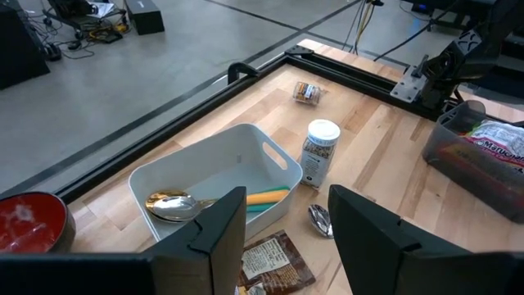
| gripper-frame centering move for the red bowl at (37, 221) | left by 29.0 cm, down by 13.8 cm |
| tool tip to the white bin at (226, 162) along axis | 30.6 cm |
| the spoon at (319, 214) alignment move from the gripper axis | right by 6.7 cm, down by 15.6 cm |
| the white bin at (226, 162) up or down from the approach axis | down |
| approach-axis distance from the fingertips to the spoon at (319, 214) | 22.3 cm |
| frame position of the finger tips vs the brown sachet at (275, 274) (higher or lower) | higher |
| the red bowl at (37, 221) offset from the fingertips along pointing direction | 17.6 cm |
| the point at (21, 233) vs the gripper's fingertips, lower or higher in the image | lower |
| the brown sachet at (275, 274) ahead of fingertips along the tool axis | 15.7 cm |
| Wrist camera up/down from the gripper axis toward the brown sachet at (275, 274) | down |
